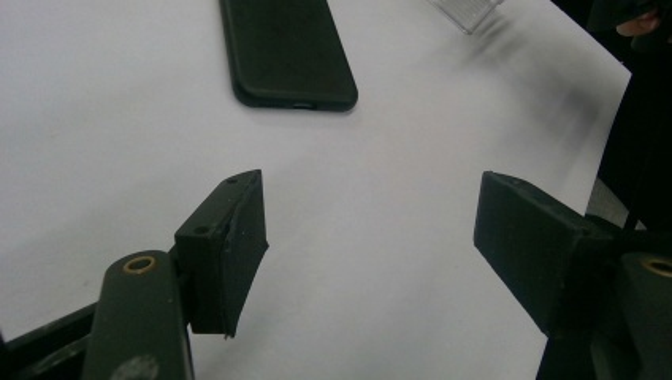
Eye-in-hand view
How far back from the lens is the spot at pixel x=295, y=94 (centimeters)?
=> 19.8
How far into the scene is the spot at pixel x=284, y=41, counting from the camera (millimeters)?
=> 213
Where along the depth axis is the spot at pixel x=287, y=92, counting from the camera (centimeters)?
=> 19.6
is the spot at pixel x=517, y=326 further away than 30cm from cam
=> No.
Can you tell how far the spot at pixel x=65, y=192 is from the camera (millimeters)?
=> 140
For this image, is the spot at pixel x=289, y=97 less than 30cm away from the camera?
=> Yes.
